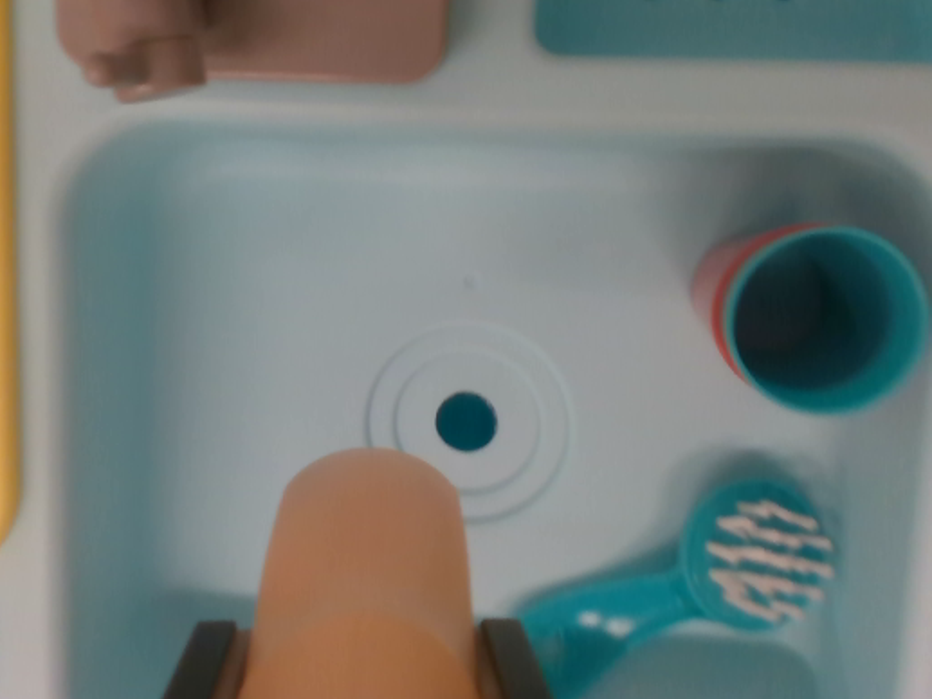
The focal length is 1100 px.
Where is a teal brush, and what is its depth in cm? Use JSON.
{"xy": [716, 566], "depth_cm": 29.6}
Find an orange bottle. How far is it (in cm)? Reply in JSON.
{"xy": [370, 562], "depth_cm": 13.1}
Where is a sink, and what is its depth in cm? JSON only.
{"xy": [211, 292], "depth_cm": 32.2}
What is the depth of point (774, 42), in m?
0.280
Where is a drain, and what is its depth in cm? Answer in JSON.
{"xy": [466, 422], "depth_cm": 32.1}
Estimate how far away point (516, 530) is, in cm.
32.4
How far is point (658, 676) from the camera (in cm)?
31.9
